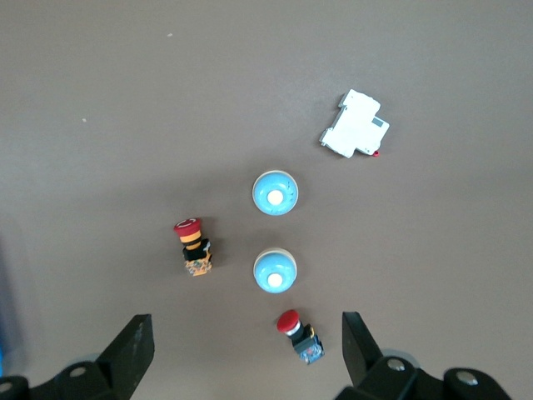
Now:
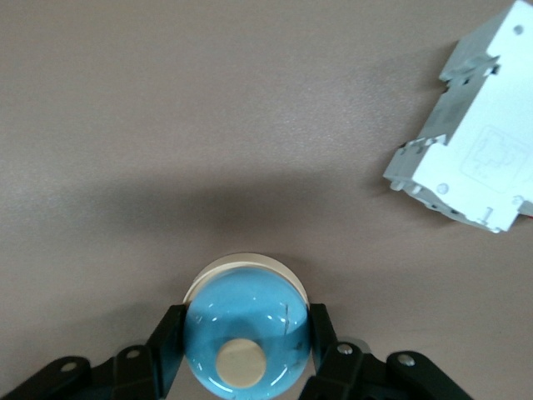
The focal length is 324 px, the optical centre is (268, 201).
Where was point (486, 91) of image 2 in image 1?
[343, 114]
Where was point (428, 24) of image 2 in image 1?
[334, 87]
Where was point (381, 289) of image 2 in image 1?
[319, 181]
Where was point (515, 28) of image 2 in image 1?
[351, 96]
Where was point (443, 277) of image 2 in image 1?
[341, 177]
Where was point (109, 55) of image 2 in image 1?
[222, 98]
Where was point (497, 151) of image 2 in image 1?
[347, 132]
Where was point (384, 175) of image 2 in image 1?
[319, 140]
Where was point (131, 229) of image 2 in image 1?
[229, 160]
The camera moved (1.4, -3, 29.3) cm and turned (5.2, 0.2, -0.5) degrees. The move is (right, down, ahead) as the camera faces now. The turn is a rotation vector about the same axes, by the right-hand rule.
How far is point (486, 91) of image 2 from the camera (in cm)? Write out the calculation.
Match in image 1: (343, 114)
Lens distortion: small
With the camera's turn undone = (343, 114) rotated by (-5.2, -0.2, 0.5) degrees = (341, 146)
Disparity in x = 341 - 486 = -145 px
Pixels from centre = 341 - 268 = 73 px
Depth = (focal length * move right - pixels from centre * move ahead) / disparity = (324 * 1.4 - 73 * 29.3) / (-145) = (453.6 - 2138.9) / (-145) = -1685.3 / (-145) = 11.6 cm
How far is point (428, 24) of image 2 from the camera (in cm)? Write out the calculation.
Match in image 1: (334, 87)
Lens distortion: small
With the camera's turn undone = (334, 87) rotated by (-5.2, -0.2, 0.5) degrees = (332, 120)
Disparity in x = 332 - 428 = -96 px
Pixels from centre = 332 - 268 = 64 px
Depth = (focal length * move right - pixels from centre * move ahead) / disparity = (324 * 1.4 - 64 * 29.3) / (-96) = (453.6 - 1875.2) / (-96) = -1421.6 / (-96) = 14.8 cm
